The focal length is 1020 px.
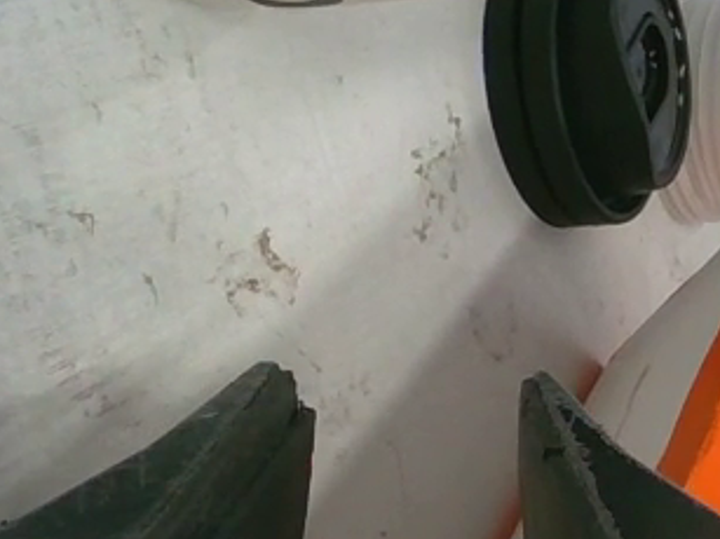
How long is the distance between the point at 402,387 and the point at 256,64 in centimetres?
8.2

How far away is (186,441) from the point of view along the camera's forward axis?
112 mm

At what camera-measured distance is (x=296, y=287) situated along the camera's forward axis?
0.21 metres

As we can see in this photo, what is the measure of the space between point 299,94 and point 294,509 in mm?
100

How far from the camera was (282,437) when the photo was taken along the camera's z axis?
0.13 meters

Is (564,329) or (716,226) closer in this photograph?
(564,329)

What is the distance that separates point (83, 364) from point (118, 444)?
0.01m

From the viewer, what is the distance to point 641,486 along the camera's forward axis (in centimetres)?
9.4

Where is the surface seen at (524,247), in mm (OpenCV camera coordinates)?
(47, -6, 288)

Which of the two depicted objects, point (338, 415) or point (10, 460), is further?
point (338, 415)

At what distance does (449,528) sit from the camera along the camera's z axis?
0.817ft

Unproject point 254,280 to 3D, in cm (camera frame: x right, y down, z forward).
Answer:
(-2.0, 0.2, 19.7)

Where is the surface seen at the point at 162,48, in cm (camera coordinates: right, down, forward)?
(-3.4, -3.9, 18.1)

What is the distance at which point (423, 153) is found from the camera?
0.25 m

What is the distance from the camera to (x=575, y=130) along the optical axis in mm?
273

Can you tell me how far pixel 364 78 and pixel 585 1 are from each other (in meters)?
0.07

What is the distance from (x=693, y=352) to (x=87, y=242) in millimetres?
120

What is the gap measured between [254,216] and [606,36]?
11.9 centimetres

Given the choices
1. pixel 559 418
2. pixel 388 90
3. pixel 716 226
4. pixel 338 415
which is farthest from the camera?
pixel 716 226

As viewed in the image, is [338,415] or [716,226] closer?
[338,415]

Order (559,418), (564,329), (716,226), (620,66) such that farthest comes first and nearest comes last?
(716,226), (564,329), (620,66), (559,418)

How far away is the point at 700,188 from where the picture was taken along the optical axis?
0.37m

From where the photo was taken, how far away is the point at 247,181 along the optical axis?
0.645 ft
